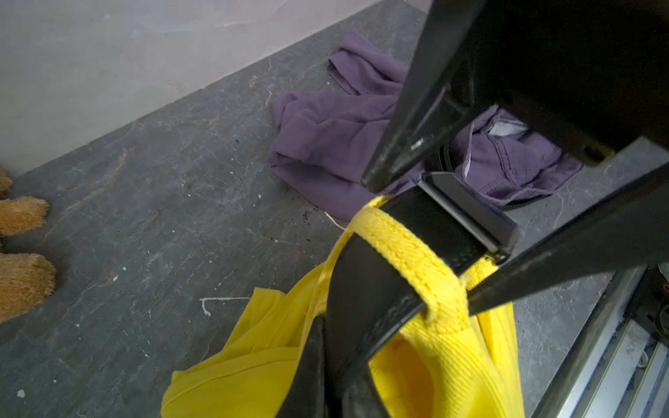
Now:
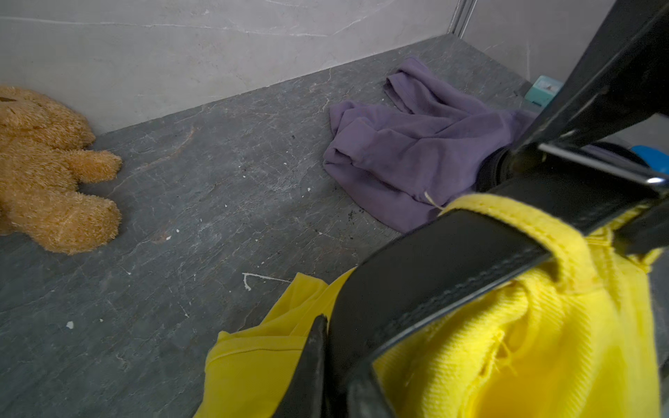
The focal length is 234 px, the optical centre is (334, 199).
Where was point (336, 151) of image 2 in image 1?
[277, 153]
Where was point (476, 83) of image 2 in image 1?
hidden
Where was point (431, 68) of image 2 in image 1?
[376, 39]
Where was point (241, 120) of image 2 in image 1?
[178, 131]
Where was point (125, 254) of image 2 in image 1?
[70, 306]
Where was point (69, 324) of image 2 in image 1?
[20, 393]
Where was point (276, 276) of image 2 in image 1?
[235, 295]
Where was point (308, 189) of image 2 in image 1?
[259, 196]
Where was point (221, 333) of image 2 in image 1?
[174, 373]
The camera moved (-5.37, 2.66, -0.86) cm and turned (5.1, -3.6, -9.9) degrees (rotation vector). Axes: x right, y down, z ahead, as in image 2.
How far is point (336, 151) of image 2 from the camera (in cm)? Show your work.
Same point in image 1: (277, 153)
Lens distortion: small
Corrected for the turn = (277, 153) rotated by (-5.1, 3.6, 9.9) degrees = (300, 167)
Shift in x = 300 - 336 = -36 px
Pixels from centre = 300 - 334 = -34 px
Depth = (focal length × move right - pixels from centre × move ahead) / shift = (234 × (-5.37) - (-34) × (-0.86)) / (-36) = (-1256.58 - 29.24) / (-36) = -1285.82 / (-36) = 35.7 cm
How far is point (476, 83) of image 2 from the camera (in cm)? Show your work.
Same point in image 1: hidden, so can't triangulate
Estimated depth ≈ 56.6 cm
